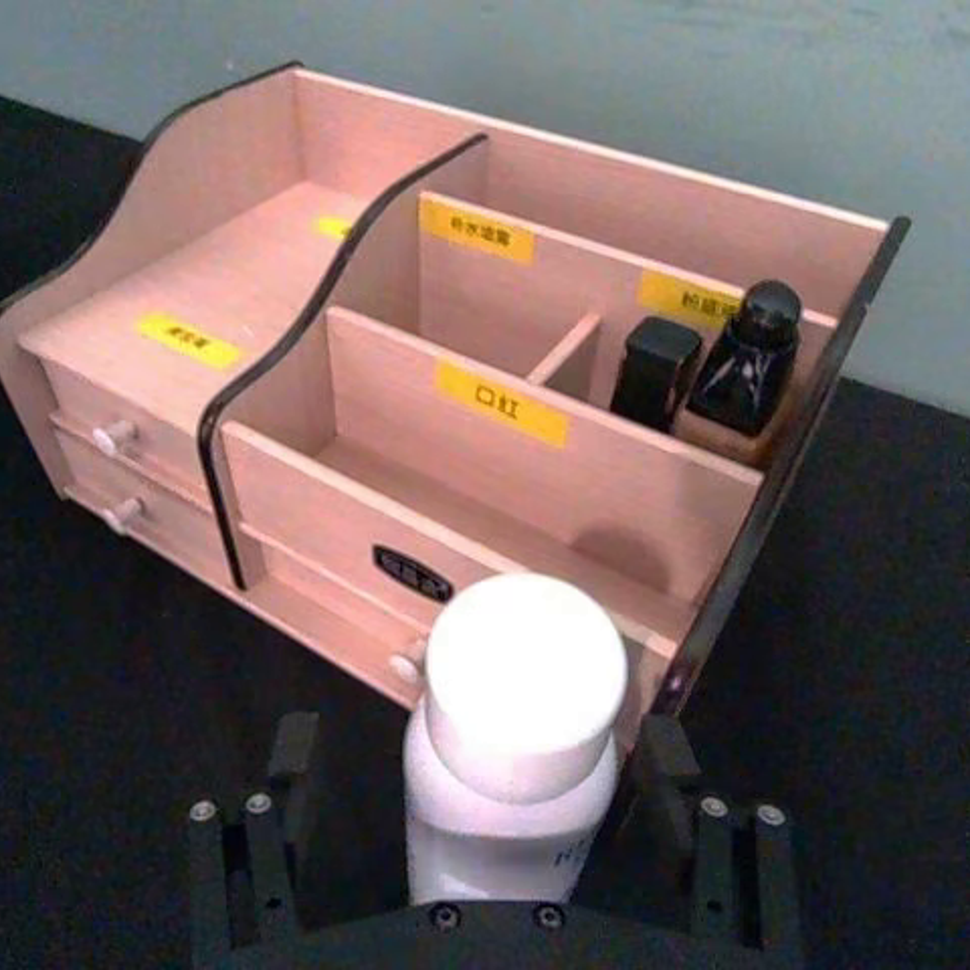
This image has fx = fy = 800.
the round white cap near (526, 665) distance from viewpoint (m) = 0.137
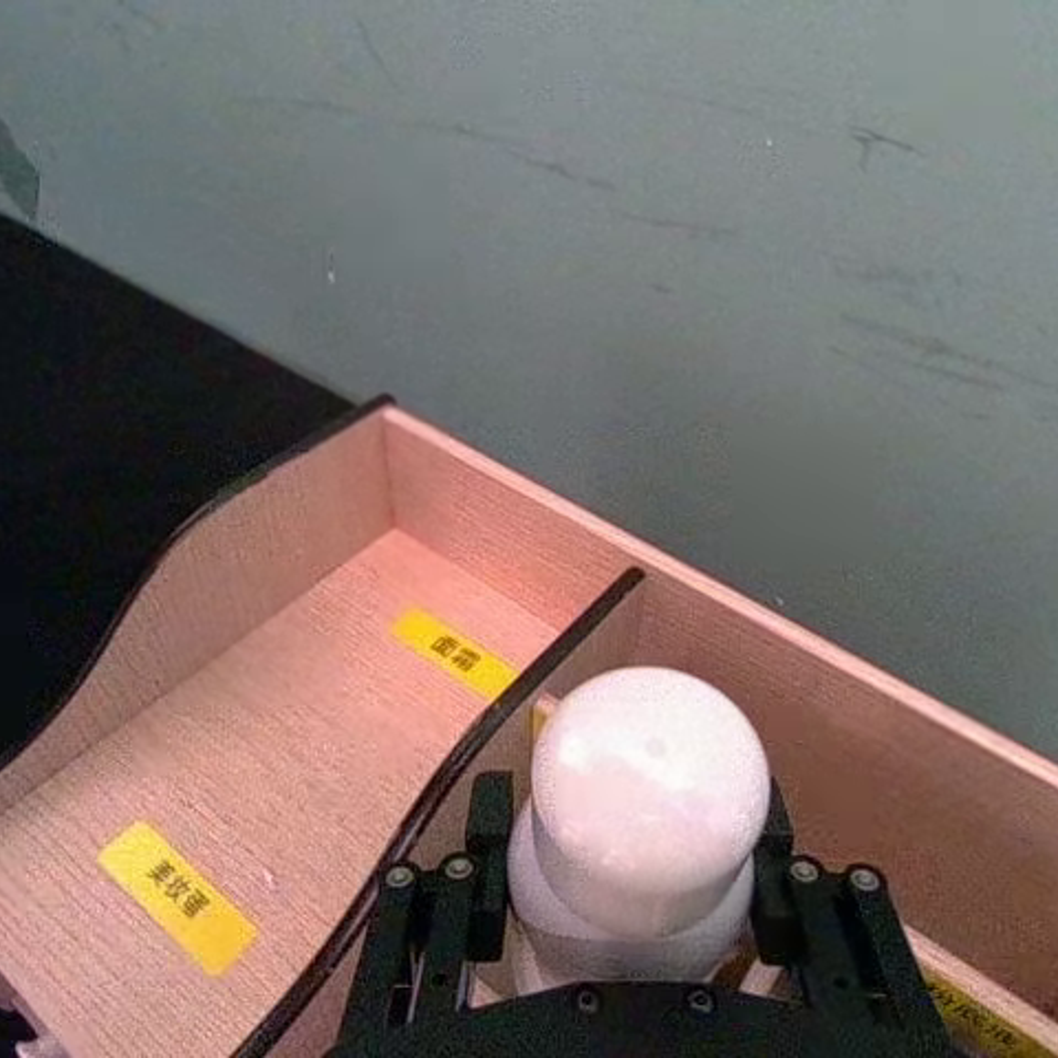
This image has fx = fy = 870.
the round white cap near (651, 781) distance from viewpoint (m) = 0.117
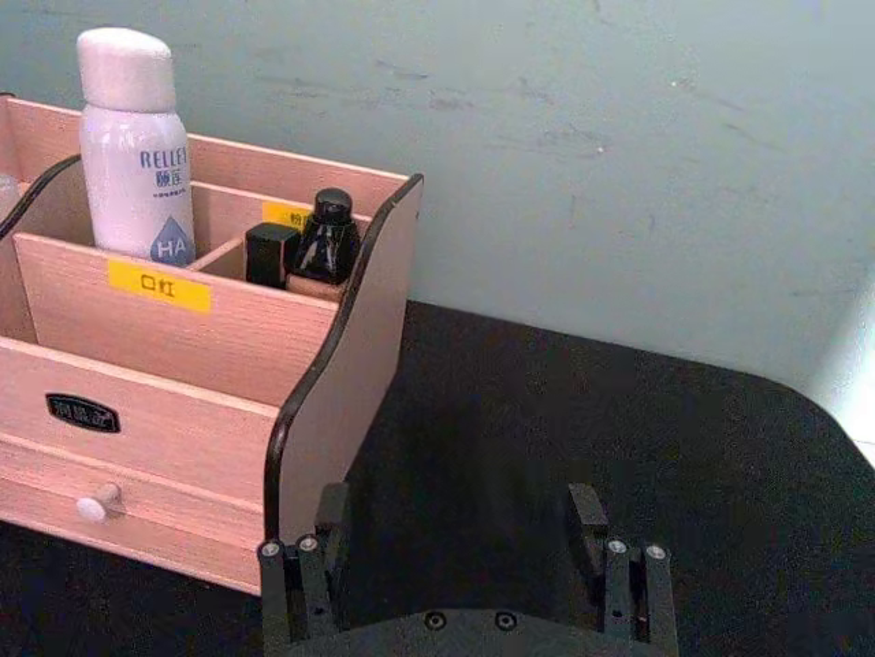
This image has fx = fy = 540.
the small dark bottle near (330, 240) distance from viewpoint (m) = 0.240
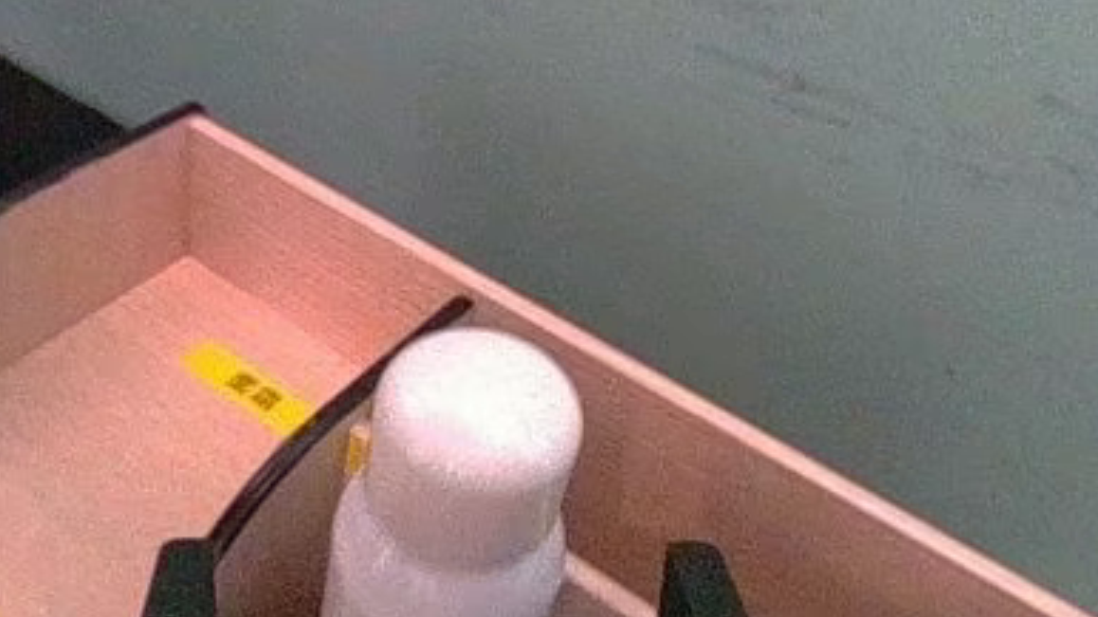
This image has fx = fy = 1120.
the round white cap distance from viewpoint (m) = 0.181
